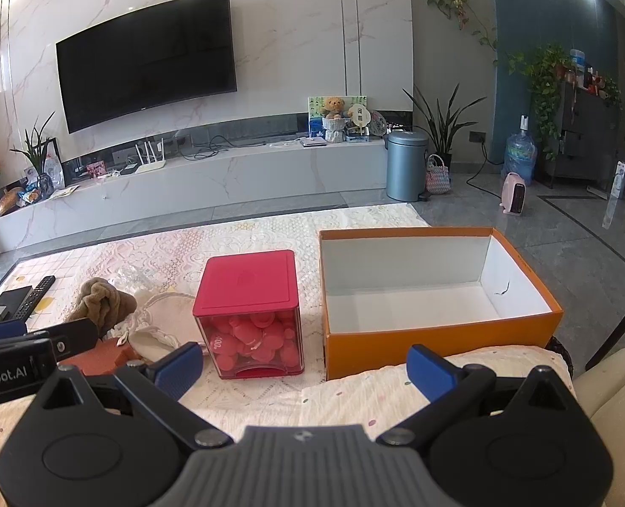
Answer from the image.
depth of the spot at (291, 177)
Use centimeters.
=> about 185.7 cm
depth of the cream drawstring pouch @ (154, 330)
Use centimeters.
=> about 35.5 cm
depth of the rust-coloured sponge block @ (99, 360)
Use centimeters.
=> about 29.0 cm
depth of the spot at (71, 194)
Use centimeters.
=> about 162.1 cm
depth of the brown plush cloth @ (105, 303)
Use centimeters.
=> about 35.5 cm
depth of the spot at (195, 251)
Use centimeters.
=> about 63.4 cm
